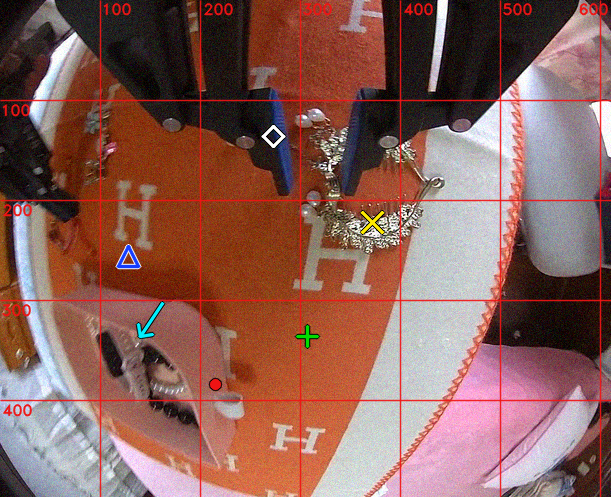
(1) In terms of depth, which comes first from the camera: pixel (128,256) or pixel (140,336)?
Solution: Pixel (140,336).
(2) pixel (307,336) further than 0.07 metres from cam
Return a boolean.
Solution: True
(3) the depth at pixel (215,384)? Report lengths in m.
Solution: 0.144 metres.
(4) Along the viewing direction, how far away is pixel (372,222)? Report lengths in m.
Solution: 0.135 metres.
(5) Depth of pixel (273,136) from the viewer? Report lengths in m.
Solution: 0.078 metres.
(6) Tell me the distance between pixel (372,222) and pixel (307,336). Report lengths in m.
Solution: 0.082 metres.
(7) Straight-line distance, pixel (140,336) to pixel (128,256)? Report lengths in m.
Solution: 0.079 metres.
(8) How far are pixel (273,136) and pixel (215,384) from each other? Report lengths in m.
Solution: 0.157 metres.
